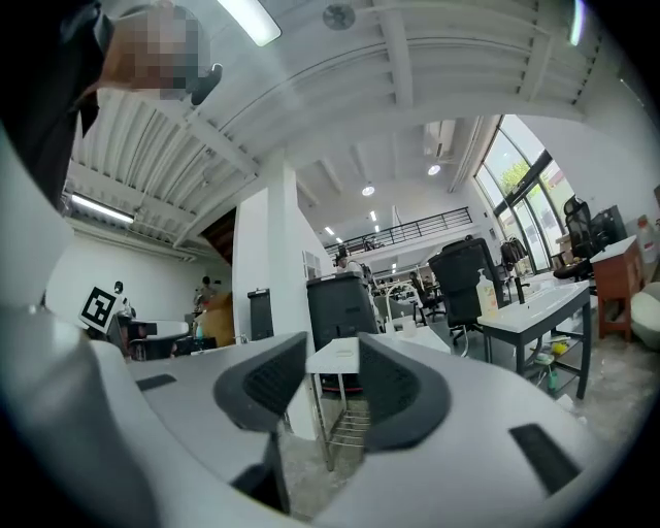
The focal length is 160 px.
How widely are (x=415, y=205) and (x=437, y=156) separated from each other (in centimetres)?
212.7

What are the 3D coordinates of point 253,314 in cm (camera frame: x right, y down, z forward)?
(-83.4, 58.3, 152.6)

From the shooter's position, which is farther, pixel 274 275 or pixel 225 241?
pixel 225 241

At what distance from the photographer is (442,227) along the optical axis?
17.961ft

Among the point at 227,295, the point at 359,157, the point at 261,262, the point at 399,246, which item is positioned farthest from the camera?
the point at 399,246

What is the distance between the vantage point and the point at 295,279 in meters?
1.23

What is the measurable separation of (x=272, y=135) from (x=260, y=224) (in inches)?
47.36

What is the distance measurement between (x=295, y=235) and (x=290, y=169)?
84.6 cm

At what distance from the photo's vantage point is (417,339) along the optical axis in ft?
2.48

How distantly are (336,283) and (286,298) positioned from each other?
0.44 metres

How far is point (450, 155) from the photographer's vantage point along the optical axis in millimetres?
4110

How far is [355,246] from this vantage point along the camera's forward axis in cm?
676.4

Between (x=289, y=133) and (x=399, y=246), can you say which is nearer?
(x=289, y=133)

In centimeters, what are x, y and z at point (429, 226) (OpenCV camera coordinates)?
(395.1, -133.9, 561.3)

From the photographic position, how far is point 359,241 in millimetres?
6795

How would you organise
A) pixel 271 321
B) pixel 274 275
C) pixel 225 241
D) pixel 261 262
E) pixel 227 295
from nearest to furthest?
pixel 274 275 → pixel 271 321 → pixel 227 295 → pixel 261 262 → pixel 225 241

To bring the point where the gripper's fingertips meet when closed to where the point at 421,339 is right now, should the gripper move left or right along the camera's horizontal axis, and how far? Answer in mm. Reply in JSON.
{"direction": "right", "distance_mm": 499}

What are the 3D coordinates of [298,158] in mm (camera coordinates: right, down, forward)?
(-368, -1151, 1575)

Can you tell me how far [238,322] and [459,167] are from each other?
7321 mm

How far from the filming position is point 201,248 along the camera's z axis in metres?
3.16

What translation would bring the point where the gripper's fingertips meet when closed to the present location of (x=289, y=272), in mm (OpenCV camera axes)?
(-314, 48, 1067)

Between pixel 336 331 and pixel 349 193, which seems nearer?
pixel 336 331

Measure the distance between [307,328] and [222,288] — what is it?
3.98 meters

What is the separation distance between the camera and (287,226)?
1292 mm

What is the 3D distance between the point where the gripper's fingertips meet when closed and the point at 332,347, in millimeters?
1041

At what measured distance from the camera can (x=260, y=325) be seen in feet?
4.80

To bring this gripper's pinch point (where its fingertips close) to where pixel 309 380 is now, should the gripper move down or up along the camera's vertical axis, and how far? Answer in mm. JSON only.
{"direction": "down", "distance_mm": 557}
